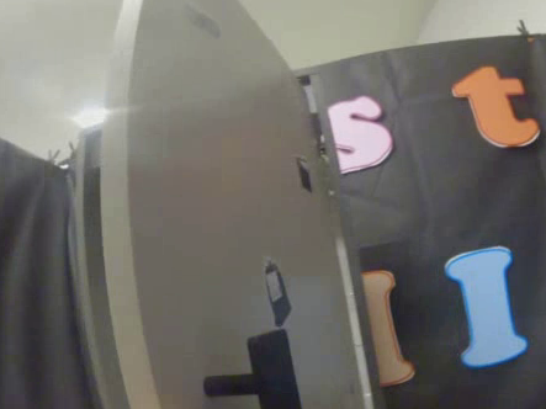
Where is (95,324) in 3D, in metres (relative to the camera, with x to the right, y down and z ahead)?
(-0.243, 0.169, 0.483)

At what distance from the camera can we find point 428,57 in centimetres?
99.3

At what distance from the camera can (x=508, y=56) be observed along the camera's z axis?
2.940 ft

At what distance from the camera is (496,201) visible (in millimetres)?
827

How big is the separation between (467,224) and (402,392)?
48.4cm

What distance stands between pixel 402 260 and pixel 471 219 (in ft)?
0.644

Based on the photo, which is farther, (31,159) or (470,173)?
(31,159)

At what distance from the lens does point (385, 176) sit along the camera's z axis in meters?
0.954

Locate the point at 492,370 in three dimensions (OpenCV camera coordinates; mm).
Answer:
(492, 413, 737)

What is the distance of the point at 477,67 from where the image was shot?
0.924 metres

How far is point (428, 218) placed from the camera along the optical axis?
88.7 centimetres

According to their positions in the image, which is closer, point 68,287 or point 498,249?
point 498,249

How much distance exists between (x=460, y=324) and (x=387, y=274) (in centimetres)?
21.8

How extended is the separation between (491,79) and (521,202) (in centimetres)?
38.3

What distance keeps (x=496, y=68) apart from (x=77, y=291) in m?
1.412

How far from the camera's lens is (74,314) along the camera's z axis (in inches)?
43.75

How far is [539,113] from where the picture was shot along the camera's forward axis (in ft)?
2.695

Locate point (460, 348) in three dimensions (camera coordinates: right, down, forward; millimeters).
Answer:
(421, 361, 784)

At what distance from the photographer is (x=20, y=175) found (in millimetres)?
1075

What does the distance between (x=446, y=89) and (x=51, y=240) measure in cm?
123.6
